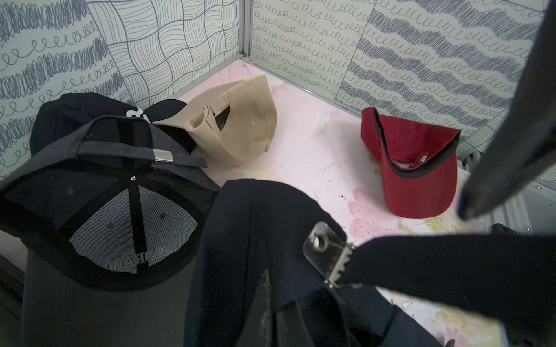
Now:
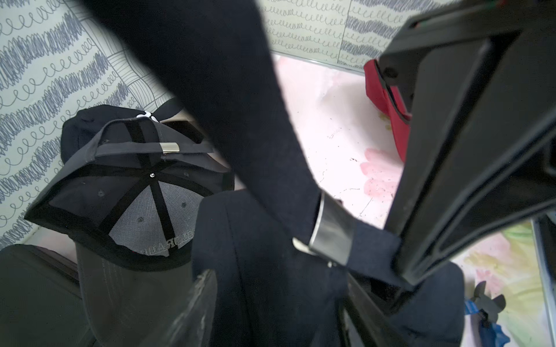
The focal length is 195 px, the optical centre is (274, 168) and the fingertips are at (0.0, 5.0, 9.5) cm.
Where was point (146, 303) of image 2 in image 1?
[101, 331]
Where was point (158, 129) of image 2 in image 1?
[153, 134]
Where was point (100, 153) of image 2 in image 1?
[84, 151]
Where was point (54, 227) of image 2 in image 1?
[6, 228]
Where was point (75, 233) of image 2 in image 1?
[29, 237]
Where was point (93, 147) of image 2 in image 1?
[76, 141]
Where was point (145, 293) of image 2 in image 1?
[102, 319]
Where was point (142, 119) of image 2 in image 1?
[137, 120]
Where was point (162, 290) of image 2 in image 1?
[122, 316]
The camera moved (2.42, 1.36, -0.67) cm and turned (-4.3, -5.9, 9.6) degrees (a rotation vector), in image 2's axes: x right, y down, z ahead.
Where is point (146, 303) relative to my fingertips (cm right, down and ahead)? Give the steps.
In image 1: (101, 331)
Lens distortion: small, but non-square pixels can throw off triangulation
Estimated depth ≈ 23.1 cm
Right of the camera ≈ -15.1 cm
Down from the camera ≈ 15.0 cm
Offset = (right, down, depth) − fingertips = (-15.1, 15.0, 23.1) − (0.0, 5.0, 9.5) = (-15.1, 10.0, 13.6) cm
Between the fingers? no
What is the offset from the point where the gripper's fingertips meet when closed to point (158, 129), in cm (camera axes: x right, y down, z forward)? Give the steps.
In image 1: (153, 134)
Lens distortion: small
Without the rotation = (153, 134) rotated by (4.3, 5.9, -9.6) degrees = (173, 139)
Shift in x = 173 − 158 = 15 px
Pixels from centre = 173 − 274 = -101 px
Depth = (focal length × move right − pixels from centre × move ahead) ÷ shift = (195 × 2.42 − (-101) × (-0.67)) ÷ 15 = (471.9 − 67.67) ÷ 15 = 404.23 ÷ 15 = 26.9 cm
Right of the camera ≈ -15.9 cm
Down from the camera ≈ -5.0 cm
Offset = (right, down, depth) − fingertips = (-15.9, -5.0, 26.9) − (0.0, 5.0, 9.5) = (-15.9, -10.0, 17.4) cm
Between the fingers? no
